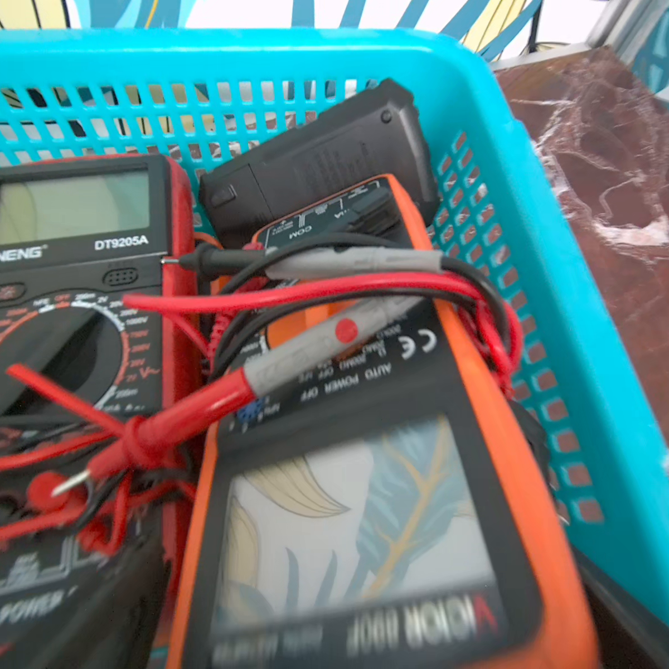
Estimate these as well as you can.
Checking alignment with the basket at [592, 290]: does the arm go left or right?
right
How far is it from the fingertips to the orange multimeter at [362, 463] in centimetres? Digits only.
2.6
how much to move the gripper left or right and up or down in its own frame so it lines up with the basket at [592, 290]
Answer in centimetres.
9.0 to the right, 3.9 up
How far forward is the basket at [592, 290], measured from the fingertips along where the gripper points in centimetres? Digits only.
6.6
